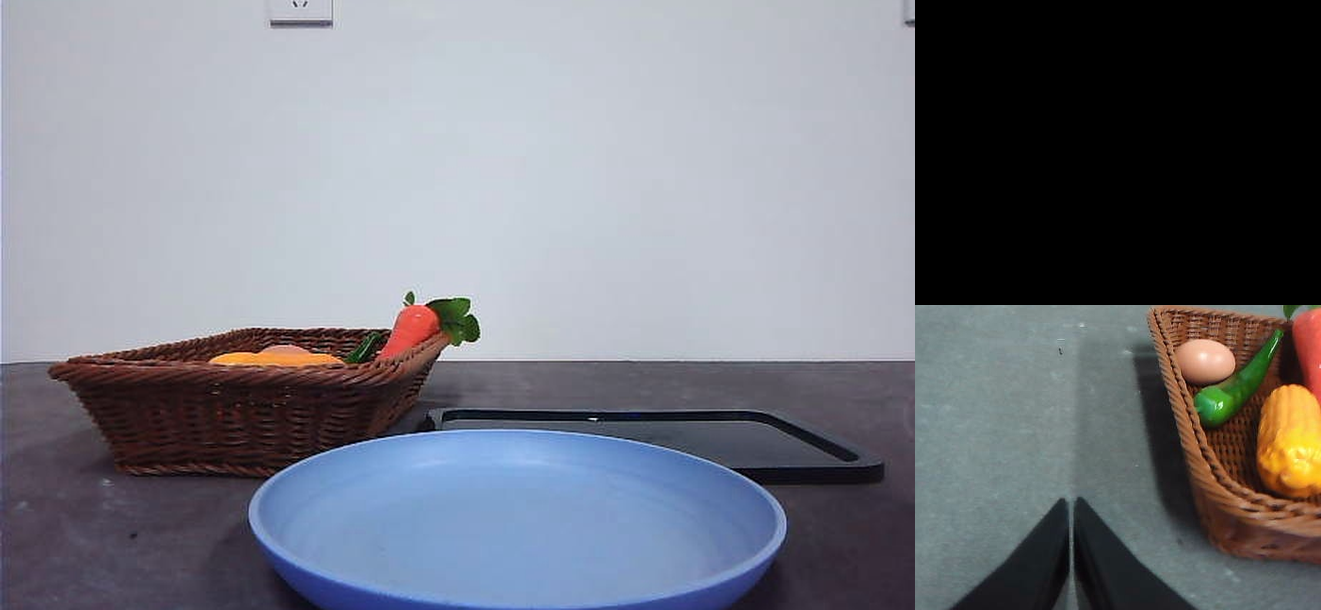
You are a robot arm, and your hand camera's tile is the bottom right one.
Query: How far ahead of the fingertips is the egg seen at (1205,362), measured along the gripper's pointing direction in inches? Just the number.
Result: 11.2
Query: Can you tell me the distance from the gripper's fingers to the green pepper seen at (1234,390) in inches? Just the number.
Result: 10.9
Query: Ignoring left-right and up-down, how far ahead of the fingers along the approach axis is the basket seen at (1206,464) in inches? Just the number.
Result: 4.2
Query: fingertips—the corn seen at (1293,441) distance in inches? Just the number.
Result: 8.2
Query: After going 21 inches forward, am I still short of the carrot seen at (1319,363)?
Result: No
